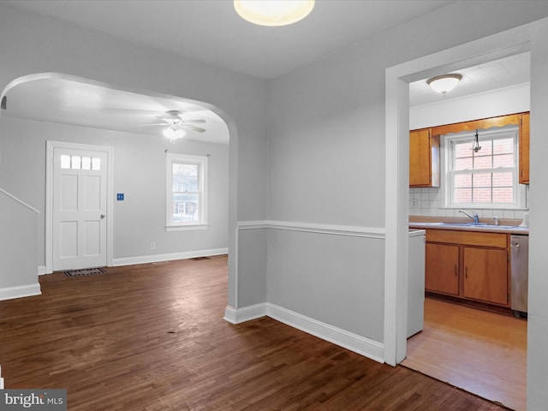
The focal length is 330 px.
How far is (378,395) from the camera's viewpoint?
2.12 metres

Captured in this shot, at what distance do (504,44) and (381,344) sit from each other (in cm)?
222

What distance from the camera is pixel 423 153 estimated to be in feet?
15.9

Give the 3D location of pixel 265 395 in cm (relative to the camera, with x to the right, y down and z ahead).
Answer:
(-6, 123, 213)

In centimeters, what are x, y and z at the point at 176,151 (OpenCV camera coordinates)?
(-208, -116, 705)

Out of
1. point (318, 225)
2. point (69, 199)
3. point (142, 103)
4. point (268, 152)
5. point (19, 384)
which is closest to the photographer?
point (19, 384)

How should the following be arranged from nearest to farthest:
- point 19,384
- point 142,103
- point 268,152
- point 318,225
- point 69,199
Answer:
point 19,384 → point 318,225 → point 268,152 → point 142,103 → point 69,199

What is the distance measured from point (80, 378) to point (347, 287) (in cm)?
214

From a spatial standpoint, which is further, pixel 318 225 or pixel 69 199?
pixel 69 199

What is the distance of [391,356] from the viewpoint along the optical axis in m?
2.51

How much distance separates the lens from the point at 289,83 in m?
3.44

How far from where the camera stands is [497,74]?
3656mm

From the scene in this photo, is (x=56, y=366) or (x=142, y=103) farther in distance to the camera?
(x=142, y=103)

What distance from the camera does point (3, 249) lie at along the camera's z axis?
4164 mm

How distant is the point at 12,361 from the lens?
8.30 ft

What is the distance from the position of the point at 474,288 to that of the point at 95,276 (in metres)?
5.53

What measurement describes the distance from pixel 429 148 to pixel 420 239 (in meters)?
2.17

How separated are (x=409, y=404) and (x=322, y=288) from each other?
1.22 m

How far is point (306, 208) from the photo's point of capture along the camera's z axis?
10.7 feet

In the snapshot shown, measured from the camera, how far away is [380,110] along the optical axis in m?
2.63

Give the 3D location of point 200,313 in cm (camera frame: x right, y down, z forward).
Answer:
(-82, 121, 369)

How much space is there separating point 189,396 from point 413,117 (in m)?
4.67

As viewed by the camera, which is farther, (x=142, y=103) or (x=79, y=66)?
(x=142, y=103)
